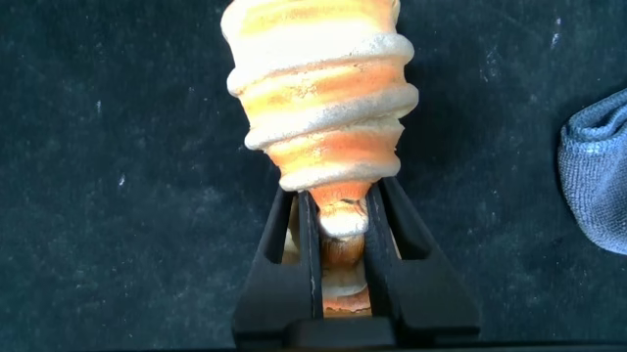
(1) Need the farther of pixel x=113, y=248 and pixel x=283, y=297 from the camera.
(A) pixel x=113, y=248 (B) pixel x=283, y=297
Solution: (A)
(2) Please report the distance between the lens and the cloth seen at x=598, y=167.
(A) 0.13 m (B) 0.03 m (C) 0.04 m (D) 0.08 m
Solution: (A)
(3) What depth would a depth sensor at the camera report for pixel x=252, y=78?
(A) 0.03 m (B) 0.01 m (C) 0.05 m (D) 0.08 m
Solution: (D)
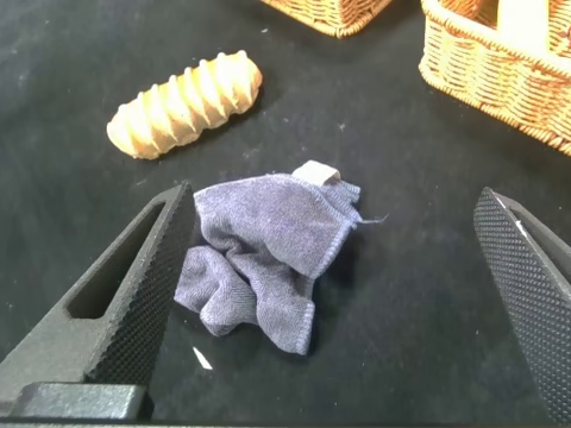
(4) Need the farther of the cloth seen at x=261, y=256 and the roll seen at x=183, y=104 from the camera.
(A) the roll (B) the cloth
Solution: (A)
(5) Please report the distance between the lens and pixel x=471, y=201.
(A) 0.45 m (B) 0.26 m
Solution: (B)
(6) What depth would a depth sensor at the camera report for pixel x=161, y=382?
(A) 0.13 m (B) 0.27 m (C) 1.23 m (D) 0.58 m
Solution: (B)
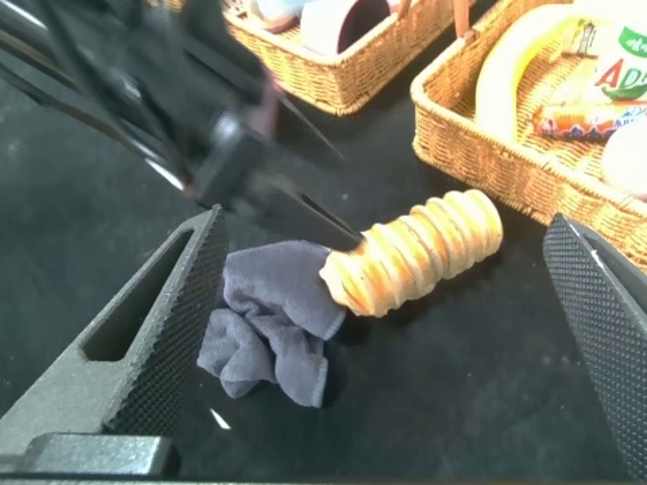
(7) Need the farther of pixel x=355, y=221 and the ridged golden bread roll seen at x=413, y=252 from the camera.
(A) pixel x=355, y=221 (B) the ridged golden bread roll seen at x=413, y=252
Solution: (A)
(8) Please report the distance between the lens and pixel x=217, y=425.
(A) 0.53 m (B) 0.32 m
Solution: (B)
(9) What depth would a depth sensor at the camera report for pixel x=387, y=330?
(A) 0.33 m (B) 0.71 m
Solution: (A)
